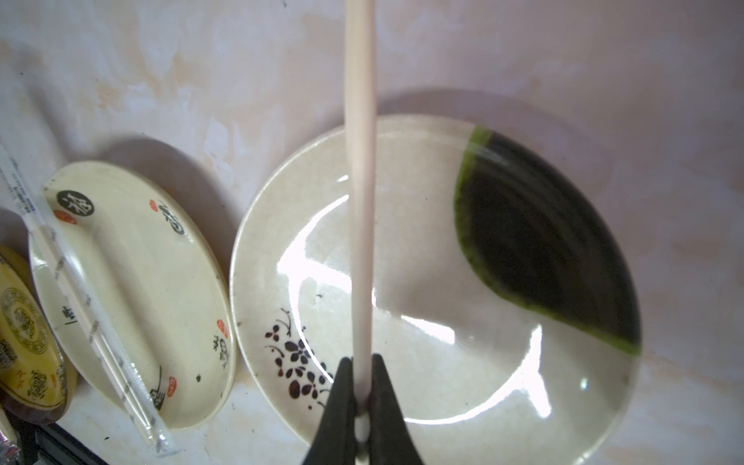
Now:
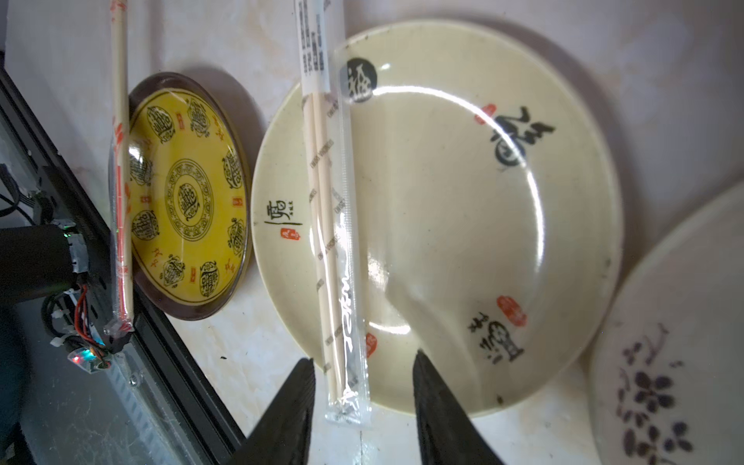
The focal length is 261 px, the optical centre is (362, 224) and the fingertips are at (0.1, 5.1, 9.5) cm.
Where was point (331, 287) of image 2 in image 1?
[109, 360]
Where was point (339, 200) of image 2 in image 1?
[86, 296]
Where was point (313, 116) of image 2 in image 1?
[42, 244]
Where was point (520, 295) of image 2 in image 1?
[222, 316]
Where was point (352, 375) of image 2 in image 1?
[150, 416]
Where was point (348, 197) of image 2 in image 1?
[94, 291]
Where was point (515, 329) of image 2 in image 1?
[226, 340]
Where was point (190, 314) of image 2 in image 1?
[48, 416]
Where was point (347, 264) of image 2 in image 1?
[115, 339]
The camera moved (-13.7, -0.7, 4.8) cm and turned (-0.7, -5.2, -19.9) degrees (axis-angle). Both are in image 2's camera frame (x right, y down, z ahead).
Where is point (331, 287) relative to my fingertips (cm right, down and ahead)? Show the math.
In image 1: (109, 360)
Lens distortion: small
Corrected for the turn = (109, 360) rotated by (0.7, 5.2, 19.9) degrees = (125, 263)
Disparity in x = 125 − 331 = -206 px
Pixels from centre = 125 − 362 = -237 px
Depth = (focal length × move right − pixels from centre × move ahead) / disparity = (261 × (-13.7) − (-237) × 4.8) / (-206) = (-3575.7 − (-1137.6)) / (-206) = -2438.1 / (-206) = 11.8 cm
Right of the camera = (x − centre x) × depth / focal length = (331 − 362) × 11.8 / 261 = -1.4 cm
Down from the camera = (y − centre y) × depth / focal length = (287 − 224) × 11.8 / 261 = 2.8 cm
From the fingertips = (right, down, depth) − fingertips = (-1.4, 2.8, 11.8) − (0.1, 5.1, 9.5) = (-1.5, -2.3, 2.3) cm
Between the fingers? no
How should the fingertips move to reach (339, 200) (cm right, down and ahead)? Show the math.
In image 1: (86, 296)
Lens distortion: small
Corrected for the turn = (86, 296) rotated by (0.7, 5.2, 19.9) degrees = (125, 201)
Disparity in x = 125 − 339 = -214 px
Pixels from centre = 125 − 362 = -237 px
Depth = (focal length × move right − pixels from centre × move ahead) / disparity = (261 × (-13.7) − (-237) × 4.8) / (-214) = (-3575.7 − (-1137.6)) / (-214) = -2438.1 / (-214) = 11.4 cm
Right of the camera = (x − centre x) × depth / focal length = (339 − 362) × 11.4 / 261 = -1.0 cm
Down from the camera = (y − centre y) × depth / focal length = (200 − 224) × 11.4 / 261 = -1.0 cm
From the fingertips = (right, down, depth) − fingertips = (-1.0, -1.0, 11.4) − (0.1, 5.1, 9.5) = (-1.1, -6.1, 1.9) cm
Between the fingers? no
